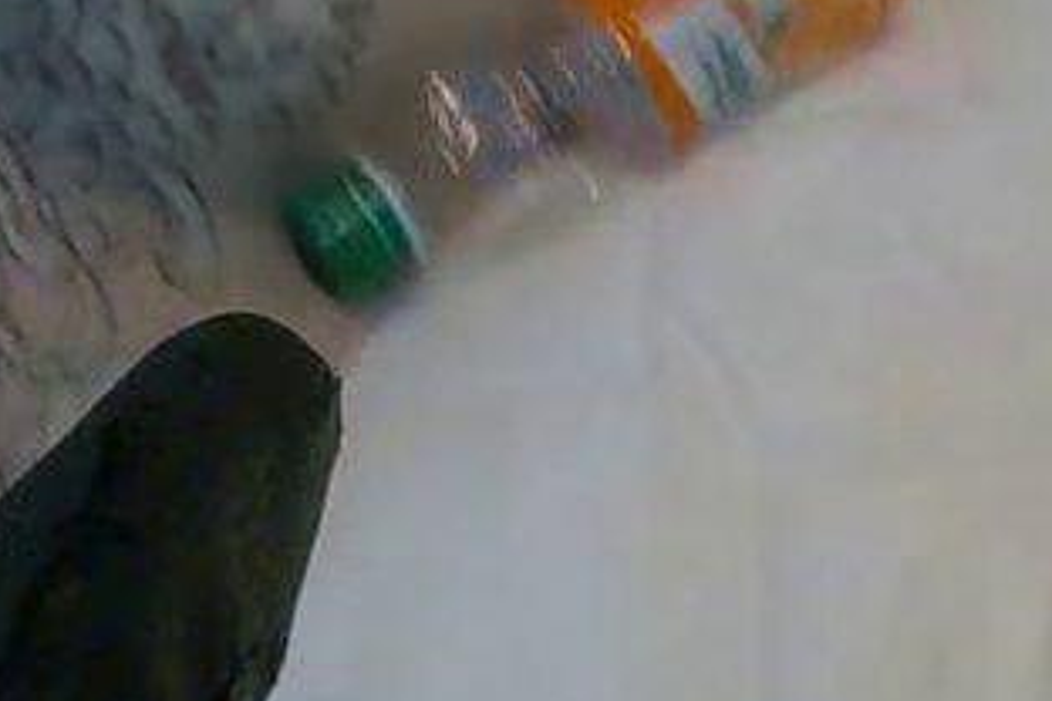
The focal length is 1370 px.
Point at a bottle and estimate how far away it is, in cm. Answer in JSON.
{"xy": [719, 18], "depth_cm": 35.4}
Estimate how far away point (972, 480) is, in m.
0.291
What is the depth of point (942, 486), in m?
0.290
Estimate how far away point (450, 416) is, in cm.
30.6
